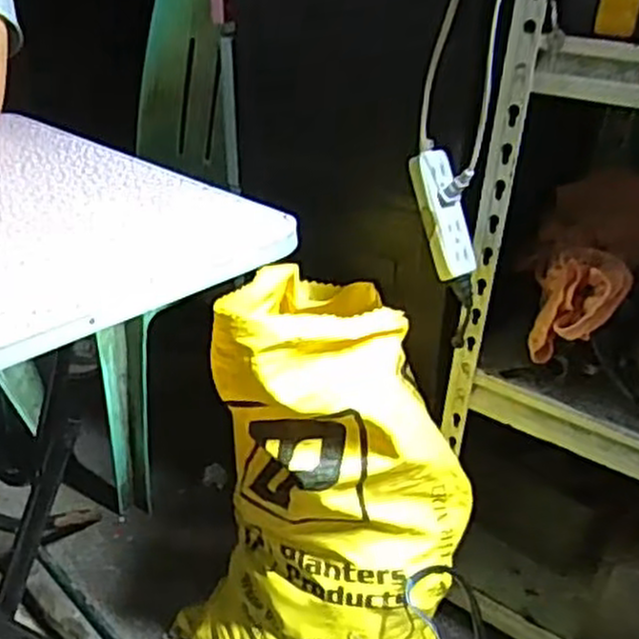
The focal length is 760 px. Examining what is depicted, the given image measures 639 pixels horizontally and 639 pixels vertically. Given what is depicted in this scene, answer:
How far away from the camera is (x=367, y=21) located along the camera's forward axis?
92.4cm

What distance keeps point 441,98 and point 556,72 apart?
0.114 metres

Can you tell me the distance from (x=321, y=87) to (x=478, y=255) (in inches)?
11.33

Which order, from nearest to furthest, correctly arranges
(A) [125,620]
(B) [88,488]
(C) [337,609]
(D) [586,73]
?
(D) [586,73], (C) [337,609], (A) [125,620], (B) [88,488]

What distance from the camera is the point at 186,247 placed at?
579 millimetres

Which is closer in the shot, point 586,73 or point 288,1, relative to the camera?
point 586,73

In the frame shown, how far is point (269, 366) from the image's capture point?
78.1cm

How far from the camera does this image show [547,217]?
42.70 inches

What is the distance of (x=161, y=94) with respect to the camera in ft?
4.837

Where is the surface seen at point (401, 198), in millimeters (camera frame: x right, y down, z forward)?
(94, -141, 954)

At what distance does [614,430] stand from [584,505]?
25.5 centimetres

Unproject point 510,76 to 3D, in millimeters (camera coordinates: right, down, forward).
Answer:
(184, -236, 813)

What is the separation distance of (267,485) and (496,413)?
30.3cm

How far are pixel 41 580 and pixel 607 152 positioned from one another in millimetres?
1032

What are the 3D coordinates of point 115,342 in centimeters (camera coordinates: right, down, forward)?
(-32.4, 3.7, 118.2)

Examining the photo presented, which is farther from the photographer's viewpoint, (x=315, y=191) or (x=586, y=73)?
(x=315, y=191)

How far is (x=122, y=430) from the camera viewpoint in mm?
1222

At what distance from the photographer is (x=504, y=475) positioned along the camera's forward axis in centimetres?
118.6

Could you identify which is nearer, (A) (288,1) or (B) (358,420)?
(B) (358,420)

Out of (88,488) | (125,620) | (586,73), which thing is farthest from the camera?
(88,488)

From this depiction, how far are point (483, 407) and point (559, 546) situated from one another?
0.316m

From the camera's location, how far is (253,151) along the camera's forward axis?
3.419 feet

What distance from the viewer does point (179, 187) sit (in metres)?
0.705
